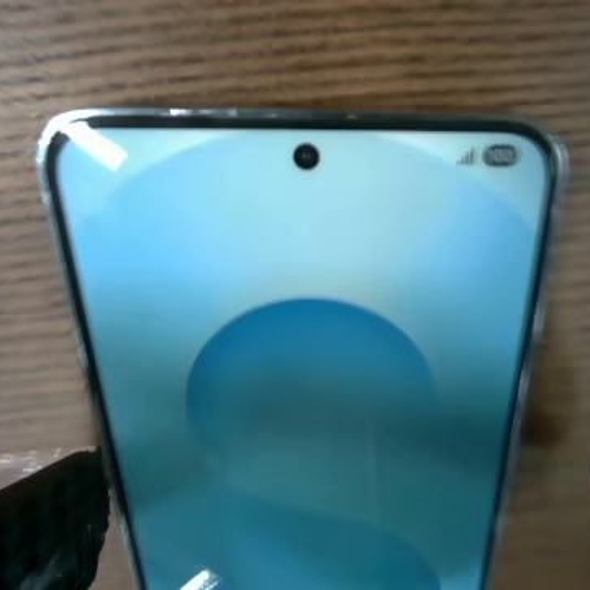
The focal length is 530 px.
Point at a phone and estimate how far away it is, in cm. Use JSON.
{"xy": [304, 251], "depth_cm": 8.0}
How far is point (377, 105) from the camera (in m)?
0.077
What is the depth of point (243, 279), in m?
0.081
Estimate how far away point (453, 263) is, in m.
0.083
